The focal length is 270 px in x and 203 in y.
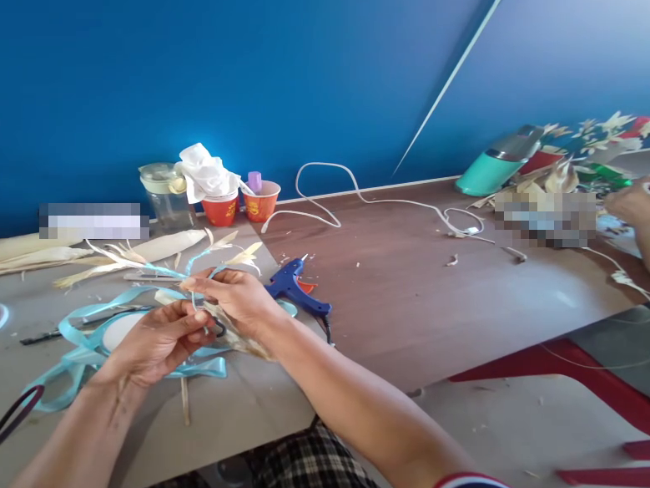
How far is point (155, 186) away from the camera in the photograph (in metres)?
0.372

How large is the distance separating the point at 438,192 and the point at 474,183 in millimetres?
73

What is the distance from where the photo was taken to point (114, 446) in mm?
174

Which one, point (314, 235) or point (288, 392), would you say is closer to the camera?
point (288, 392)

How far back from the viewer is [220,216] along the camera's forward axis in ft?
1.582

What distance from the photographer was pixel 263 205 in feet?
1.628

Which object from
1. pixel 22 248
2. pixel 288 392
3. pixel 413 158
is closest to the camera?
pixel 288 392

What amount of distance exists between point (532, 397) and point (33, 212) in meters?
1.610

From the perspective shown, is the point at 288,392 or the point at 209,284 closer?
the point at 209,284

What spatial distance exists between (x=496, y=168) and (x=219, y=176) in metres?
0.620

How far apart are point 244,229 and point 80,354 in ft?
1.194

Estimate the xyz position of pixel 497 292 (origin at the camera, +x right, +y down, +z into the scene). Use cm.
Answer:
(26.3, 10.4, 49.2)

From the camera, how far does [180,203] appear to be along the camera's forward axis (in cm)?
42.4

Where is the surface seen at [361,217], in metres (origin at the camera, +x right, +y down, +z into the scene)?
(0.072, -0.073, 0.613)

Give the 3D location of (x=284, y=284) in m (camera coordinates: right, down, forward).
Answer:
(-0.060, 0.079, 0.387)

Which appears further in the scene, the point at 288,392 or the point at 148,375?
the point at 288,392

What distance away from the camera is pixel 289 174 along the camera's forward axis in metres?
0.601

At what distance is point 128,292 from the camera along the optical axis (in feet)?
1.081

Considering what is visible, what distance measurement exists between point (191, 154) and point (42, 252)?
322 millimetres

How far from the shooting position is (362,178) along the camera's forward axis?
679 millimetres

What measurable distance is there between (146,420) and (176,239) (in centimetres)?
32.4

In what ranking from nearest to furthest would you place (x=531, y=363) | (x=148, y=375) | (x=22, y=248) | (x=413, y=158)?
(x=148, y=375) → (x=22, y=248) → (x=413, y=158) → (x=531, y=363)

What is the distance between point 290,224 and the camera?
1.777 ft
